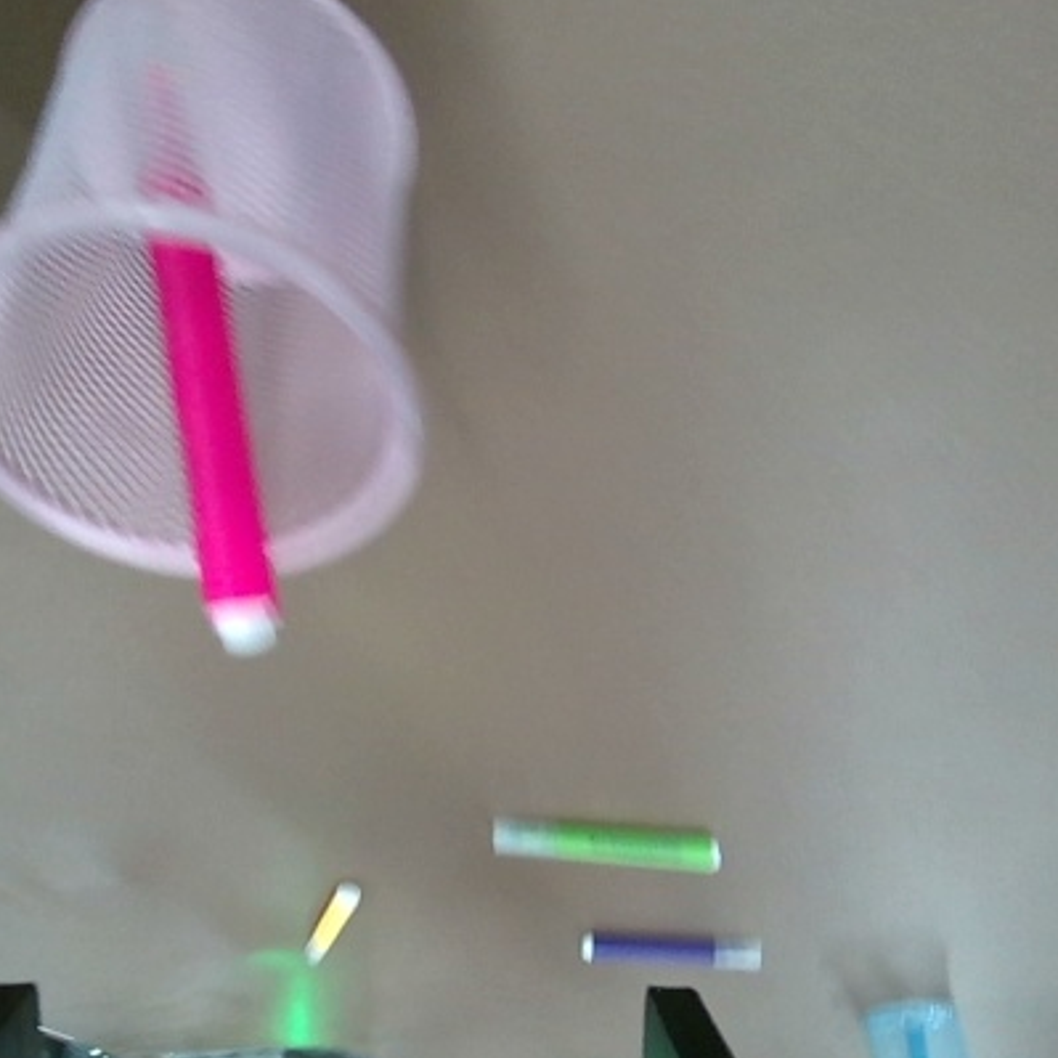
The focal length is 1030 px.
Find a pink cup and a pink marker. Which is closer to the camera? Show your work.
Pink cup: pixel (324, 293), depth ≈ 16.4 cm
Pink marker: pixel (213, 452), depth ≈ 20.8 cm
Comparison: 16.4 < 20.8
Closer: pink cup
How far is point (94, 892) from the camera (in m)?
0.685
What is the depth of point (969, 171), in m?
0.244
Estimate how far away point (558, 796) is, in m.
0.537
